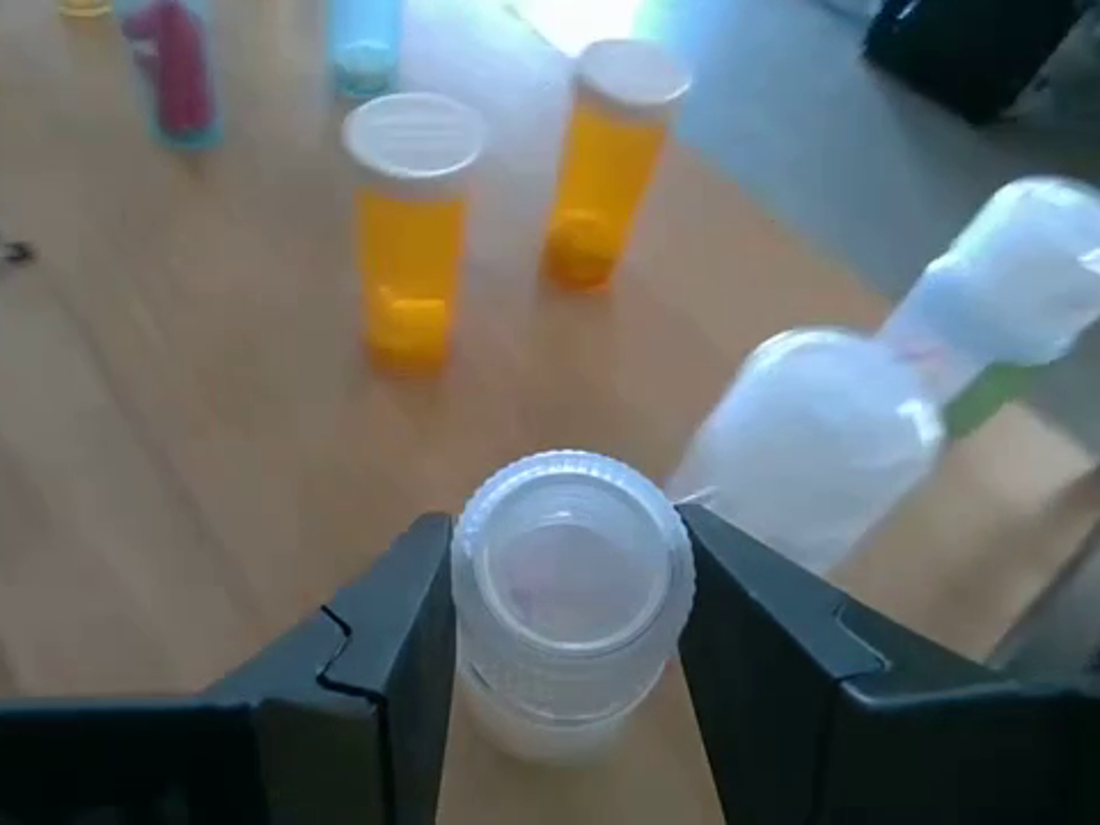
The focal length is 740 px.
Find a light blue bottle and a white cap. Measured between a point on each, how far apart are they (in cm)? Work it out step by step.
Light blue bottle: at (351, 65), depth ≈ 23.9 cm
White cap: at (413, 134), depth ≈ 14.0 cm
Gap in the image plane ≈ 6.7 cm
Depth gap = 23.9 − 14.0 = 9.9 cm
Straight-line distance = √(gap in the image plane² + depth gap²) = √(6.7² + 9.9²) = 12.0 cm
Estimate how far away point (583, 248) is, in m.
0.20
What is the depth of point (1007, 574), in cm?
17.6
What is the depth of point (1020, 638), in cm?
13.2
